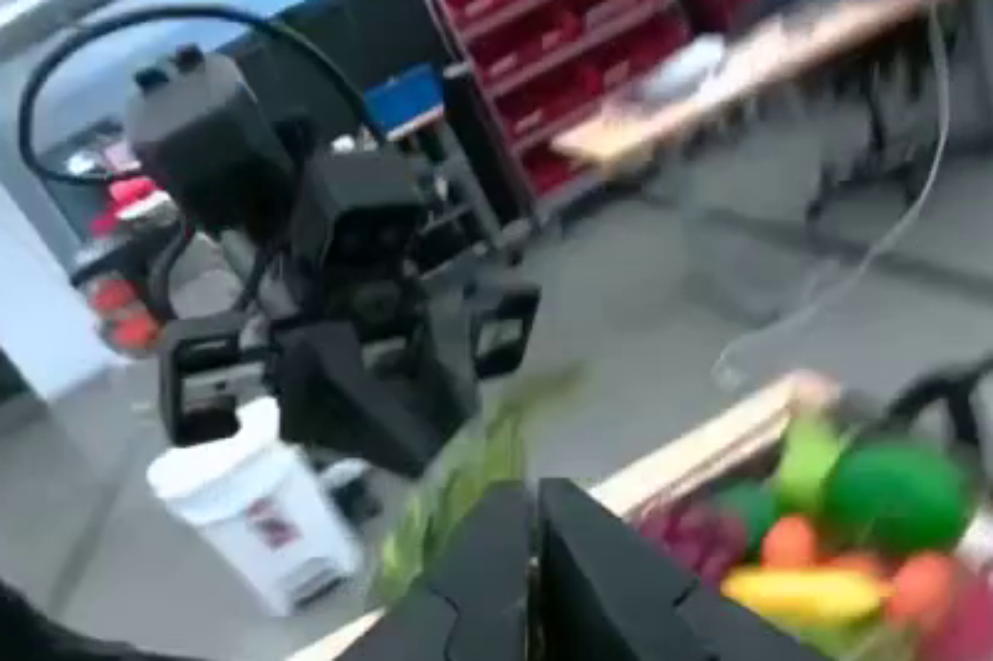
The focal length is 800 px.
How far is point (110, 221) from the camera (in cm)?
267.6
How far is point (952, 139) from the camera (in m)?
3.094
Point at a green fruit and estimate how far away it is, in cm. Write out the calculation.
Position in the image: (897, 491)
Endpoints: (898, 441), (898, 553)
Apparent size = 553 - 441 = 112 px
Real size: about 7.2 cm
Depth = focal length * real size / apparent size = 800 * 7.2 / 112 = 51.4 cm
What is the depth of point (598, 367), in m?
3.002
